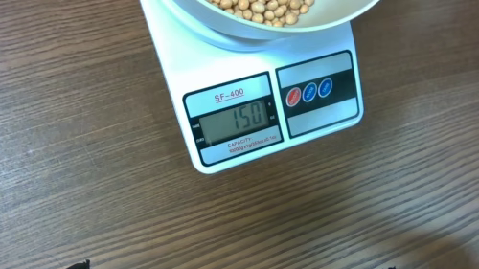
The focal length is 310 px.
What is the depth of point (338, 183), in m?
0.284
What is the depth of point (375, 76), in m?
0.281
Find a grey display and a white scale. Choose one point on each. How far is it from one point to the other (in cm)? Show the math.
Grey display: at (236, 121), depth ≈ 23.3 cm
White scale: at (265, 99), depth ≈ 23.6 cm
Difference in the image plane ≈ 2.8 cm
Depth difference = 23.6 - 23.3 = 0.3 cm
Straight-line distance = √(difference in the image plane² + depth difference²) = √(2.8² + 0.3²) = 2.8 cm
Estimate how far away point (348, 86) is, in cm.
25.5
